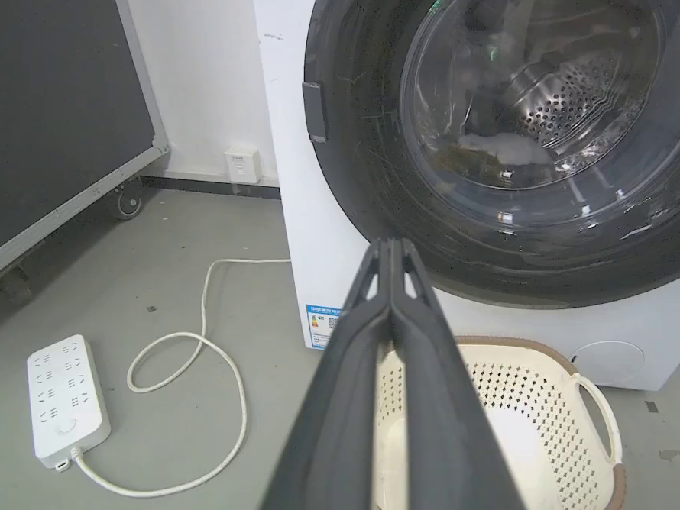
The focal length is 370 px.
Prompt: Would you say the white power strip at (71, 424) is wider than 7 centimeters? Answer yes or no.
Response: yes

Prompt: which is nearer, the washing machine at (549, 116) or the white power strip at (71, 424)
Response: Going with the washing machine.

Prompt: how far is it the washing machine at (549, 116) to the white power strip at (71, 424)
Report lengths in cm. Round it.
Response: I get 82 centimeters.

